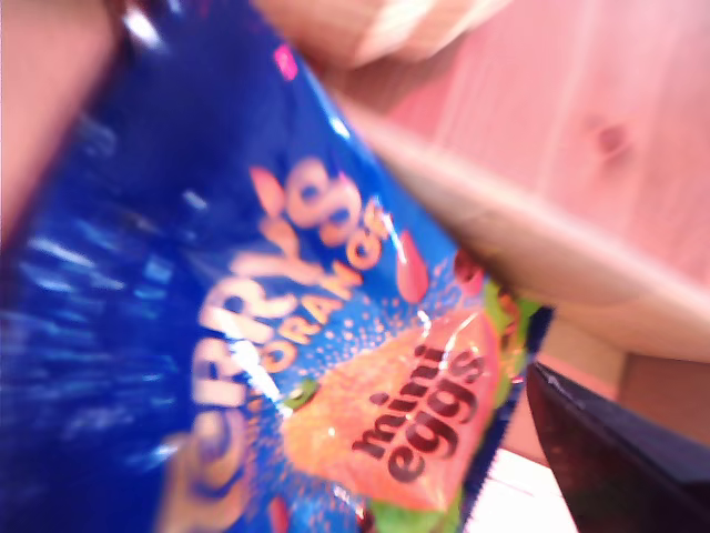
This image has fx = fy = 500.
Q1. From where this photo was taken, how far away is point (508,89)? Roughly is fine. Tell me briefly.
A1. The camera is 18 cm from point (508,89).

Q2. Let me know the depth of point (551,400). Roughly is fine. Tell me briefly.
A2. Maybe 11 cm.

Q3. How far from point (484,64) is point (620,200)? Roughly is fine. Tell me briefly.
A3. 7 cm or so.

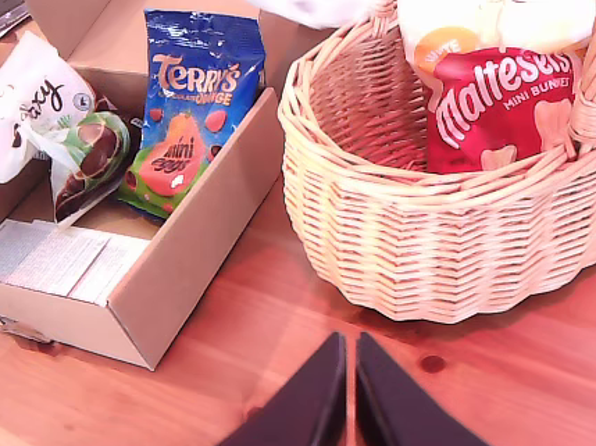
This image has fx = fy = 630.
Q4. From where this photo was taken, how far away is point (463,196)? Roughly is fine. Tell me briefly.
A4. The camera is 28 cm from point (463,196).

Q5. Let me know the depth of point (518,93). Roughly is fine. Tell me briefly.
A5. Maybe 33 cm.

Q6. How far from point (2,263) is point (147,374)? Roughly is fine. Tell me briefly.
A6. 16 cm or so.

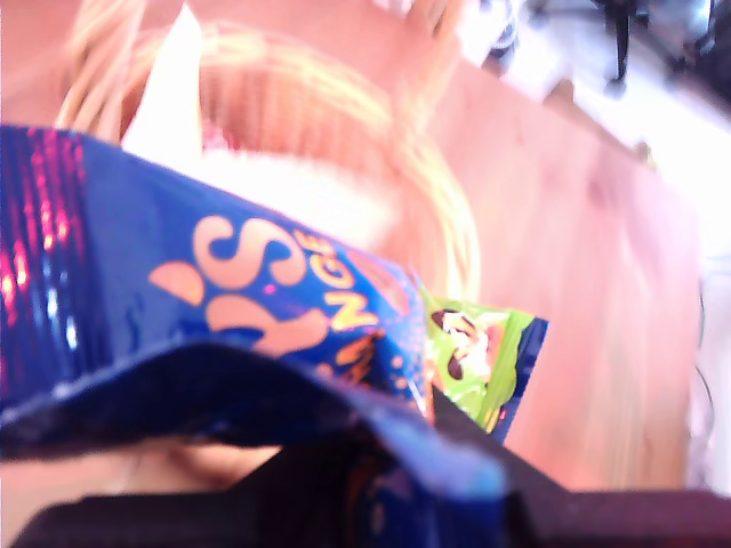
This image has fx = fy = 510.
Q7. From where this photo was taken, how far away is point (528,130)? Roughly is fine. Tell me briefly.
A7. The camera is 54 cm from point (528,130).

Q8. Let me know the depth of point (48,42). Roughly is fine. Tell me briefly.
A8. Maybe 39 cm.

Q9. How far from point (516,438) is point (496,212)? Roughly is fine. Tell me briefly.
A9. 20 cm or so.

